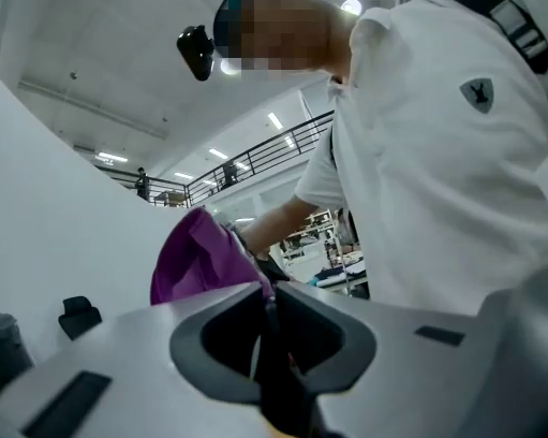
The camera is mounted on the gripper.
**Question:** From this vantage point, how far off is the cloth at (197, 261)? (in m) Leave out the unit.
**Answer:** 0.131

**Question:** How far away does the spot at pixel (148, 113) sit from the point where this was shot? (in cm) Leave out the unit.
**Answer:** 364.6

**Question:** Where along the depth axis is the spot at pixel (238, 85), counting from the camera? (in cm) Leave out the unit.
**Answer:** 363.8

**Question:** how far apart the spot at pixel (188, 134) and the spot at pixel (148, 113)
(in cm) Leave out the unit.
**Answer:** 153.4

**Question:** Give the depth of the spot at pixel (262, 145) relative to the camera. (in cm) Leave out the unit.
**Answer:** 409.3

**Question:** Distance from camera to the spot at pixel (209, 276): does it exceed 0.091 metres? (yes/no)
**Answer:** Yes.

